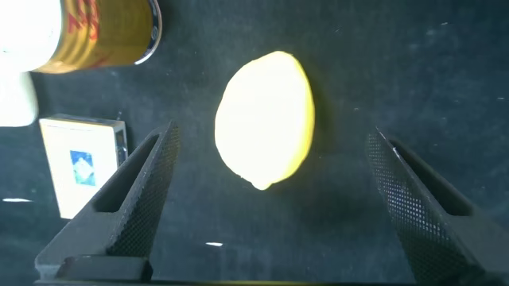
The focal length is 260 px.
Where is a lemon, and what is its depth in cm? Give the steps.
Pixel: (266, 119)
Opposite edges: (240, 69), (293, 174)
Span in pixels = sqrt((293 - 240)^2 + (174 - 69)^2) = 118 px
True span ≈ 7.3 cm
Depth = focal length * true span / span in pixels = 260 * 7.3 / 118 = 16.1 cm
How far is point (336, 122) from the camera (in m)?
0.19
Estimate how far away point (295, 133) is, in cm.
15.3
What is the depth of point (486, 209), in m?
0.20
